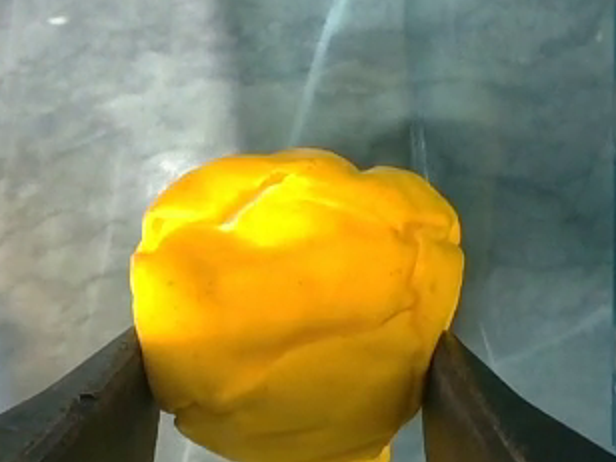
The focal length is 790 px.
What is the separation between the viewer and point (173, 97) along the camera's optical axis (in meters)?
0.20

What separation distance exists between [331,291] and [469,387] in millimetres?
28

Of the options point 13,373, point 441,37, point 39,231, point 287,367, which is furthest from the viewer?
point 13,373

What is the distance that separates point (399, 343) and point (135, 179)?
0.344 feet

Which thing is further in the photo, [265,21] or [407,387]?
[265,21]

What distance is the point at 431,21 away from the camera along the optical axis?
0.17 meters

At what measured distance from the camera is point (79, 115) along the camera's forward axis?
8.13 inches

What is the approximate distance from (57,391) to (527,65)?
0.12m

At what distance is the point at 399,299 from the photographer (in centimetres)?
12.7

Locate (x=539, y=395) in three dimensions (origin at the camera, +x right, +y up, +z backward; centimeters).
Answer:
(5.7, -4.1, -19.3)

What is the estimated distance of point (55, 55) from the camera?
0.20 meters

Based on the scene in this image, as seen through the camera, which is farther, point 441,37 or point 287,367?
point 441,37

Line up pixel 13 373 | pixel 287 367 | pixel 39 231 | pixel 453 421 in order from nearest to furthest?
pixel 453 421
pixel 287 367
pixel 39 231
pixel 13 373

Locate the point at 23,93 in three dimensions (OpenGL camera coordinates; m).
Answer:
(-0.076, 0.037, -0.210)

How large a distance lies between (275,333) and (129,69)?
0.327ft

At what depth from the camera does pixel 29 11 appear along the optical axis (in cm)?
20.0

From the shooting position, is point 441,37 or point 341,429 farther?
point 441,37

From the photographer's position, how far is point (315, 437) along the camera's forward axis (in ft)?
0.44

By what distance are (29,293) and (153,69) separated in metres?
0.08

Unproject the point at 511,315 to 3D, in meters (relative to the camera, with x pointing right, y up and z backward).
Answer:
(0.049, -0.020, -0.188)

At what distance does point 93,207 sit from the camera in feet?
0.71

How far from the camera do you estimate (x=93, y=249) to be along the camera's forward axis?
22.1 cm

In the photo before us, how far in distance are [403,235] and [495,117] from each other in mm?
56
